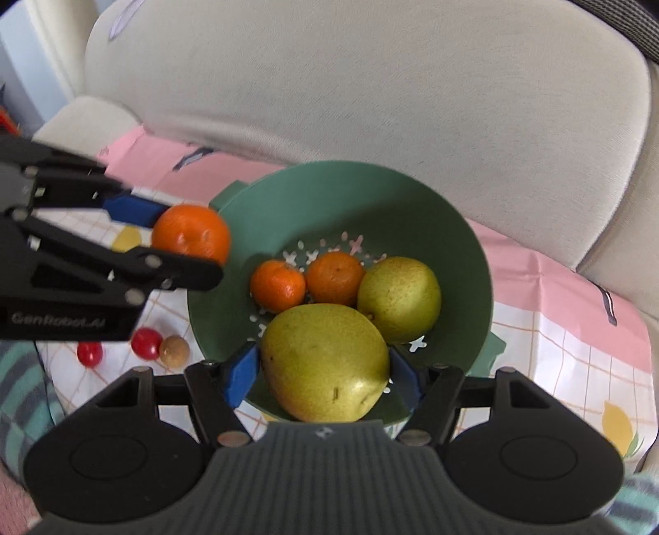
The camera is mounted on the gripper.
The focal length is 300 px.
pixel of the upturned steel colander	Can't see any upturned steel colander
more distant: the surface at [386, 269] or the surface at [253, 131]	The surface at [253, 131]
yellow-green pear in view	Yes
